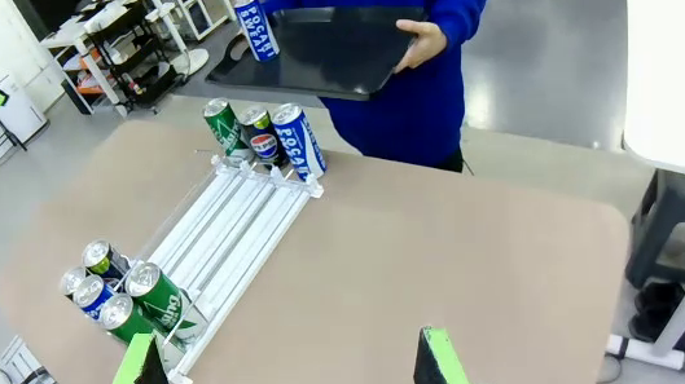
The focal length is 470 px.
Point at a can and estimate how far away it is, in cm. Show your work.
Pixel: (291, 123)
Opposite edges: (282, 105), (312, 174)
Apparent span = sqrt((312 - 282)^2 + (174 - 105)^2) = 75 px
Real span ≈ 12.3 cm
Depth = focal length * real span / apparent span = 470 * 12.3 / 75 = 77.1 cm
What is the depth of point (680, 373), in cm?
102.2
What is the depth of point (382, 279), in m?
0.617
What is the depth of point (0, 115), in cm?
360.0
